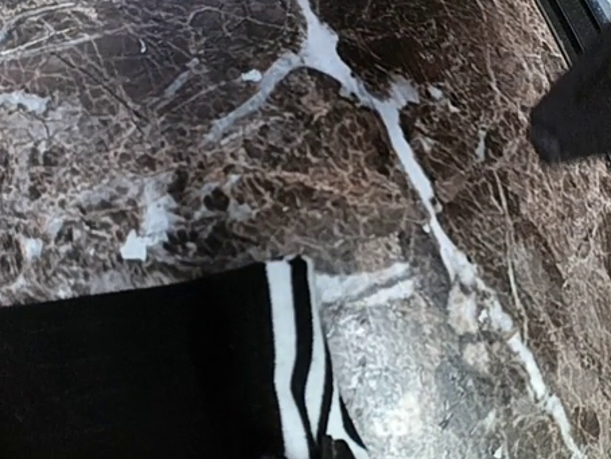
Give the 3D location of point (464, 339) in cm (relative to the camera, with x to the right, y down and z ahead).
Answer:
(4.5, 3.1, 12.2)

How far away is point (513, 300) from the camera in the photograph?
13.0 cm

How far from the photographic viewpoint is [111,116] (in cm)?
10.5

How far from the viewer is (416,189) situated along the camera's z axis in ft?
0.416

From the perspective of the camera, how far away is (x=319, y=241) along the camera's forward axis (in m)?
0.115

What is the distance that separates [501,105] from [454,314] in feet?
0.243

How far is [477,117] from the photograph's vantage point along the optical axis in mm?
140

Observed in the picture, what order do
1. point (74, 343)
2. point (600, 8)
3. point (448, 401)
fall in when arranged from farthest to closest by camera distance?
point (600, 8) → point (448, 401) → point (74, 343)

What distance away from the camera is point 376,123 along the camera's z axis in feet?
0.417

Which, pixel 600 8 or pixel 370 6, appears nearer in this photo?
pixel 370 6

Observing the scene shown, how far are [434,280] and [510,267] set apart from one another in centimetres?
2.9

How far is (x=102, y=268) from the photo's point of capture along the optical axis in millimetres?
98

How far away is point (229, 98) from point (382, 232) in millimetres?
53

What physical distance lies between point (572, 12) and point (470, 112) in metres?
0.104

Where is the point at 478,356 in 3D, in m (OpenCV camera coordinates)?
(0.049, 0.036, 0.122)

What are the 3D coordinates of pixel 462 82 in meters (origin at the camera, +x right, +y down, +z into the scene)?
(0.052, -0.048, 0.141)

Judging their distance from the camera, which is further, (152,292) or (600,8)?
(600,8)

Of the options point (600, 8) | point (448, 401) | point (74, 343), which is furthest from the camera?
point (600, 8)

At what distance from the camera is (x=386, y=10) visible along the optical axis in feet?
0.454

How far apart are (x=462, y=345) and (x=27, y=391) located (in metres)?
0.110

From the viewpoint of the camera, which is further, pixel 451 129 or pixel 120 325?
pixel 451 129

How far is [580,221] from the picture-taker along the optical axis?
0.147 metres

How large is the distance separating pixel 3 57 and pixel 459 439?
0.162m
